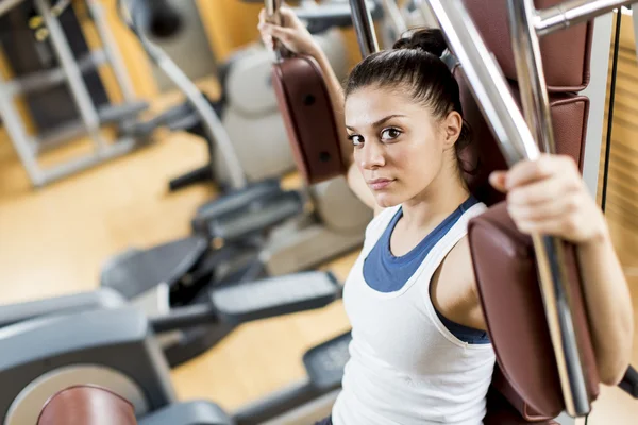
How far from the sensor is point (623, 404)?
1.06m

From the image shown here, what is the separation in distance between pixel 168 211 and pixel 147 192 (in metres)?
0.37

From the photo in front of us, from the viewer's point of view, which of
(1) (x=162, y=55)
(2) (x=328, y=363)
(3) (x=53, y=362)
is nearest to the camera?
(3) (x=53, y=362)

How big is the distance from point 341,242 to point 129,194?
69.8 inches

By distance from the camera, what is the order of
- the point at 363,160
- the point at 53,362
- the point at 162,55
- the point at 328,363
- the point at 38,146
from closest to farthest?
the point at 363,160 → the point at 53,362 → the point at 328,363 → the point at 162,55 → the point at 38,146

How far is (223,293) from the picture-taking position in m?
1.72

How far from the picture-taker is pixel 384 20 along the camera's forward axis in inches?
113

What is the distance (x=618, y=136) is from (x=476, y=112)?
0.22m

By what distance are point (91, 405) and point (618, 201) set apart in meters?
0.93

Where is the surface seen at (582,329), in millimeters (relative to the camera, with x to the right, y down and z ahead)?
(253, 113, 607)

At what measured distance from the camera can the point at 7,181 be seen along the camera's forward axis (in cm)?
461

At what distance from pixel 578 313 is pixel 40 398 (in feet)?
4.03

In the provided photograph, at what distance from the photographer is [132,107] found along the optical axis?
14.4 feet

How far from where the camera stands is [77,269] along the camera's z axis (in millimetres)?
3281

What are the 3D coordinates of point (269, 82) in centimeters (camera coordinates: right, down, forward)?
(-26, -67, 327)

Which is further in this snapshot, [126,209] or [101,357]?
[126,209]

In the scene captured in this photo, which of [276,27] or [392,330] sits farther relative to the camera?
[276,27]

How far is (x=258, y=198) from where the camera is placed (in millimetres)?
2891

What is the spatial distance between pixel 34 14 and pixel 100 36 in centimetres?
45

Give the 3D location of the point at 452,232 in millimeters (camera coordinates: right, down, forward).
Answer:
(192, 28, 911)

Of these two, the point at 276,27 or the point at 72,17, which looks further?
the point at 72,17

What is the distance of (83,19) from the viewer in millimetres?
4910

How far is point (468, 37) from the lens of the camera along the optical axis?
645 mm
